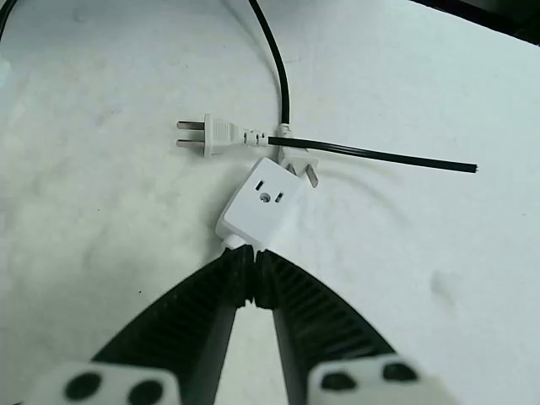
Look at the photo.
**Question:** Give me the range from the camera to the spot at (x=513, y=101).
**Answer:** About 0.384 metres.

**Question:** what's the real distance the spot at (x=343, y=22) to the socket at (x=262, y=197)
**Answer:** The distance is about 0.225 metres.

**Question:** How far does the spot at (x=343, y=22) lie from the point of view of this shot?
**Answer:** Depth: 0.358 metres.

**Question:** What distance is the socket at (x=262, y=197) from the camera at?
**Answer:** Estimated at 0.223 metres.

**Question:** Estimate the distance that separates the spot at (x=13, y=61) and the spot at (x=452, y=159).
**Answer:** It's about 0.319 metres.

